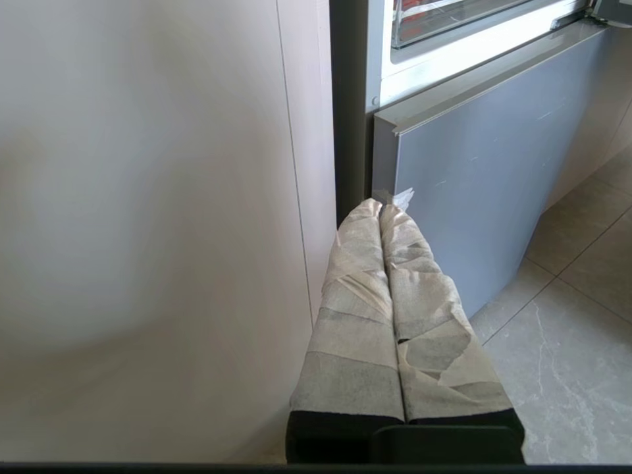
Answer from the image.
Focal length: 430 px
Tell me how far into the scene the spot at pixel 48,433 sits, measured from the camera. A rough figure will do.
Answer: 55 cm
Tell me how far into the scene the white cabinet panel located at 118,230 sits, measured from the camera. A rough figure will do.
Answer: 45 cm
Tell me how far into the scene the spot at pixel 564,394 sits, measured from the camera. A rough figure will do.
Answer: 106 cm
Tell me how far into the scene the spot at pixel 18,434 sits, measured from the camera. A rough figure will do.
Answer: 52 cm
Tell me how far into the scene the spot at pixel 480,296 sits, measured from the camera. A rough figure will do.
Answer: 114 cm
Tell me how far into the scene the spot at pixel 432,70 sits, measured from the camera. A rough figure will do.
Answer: 60 cm
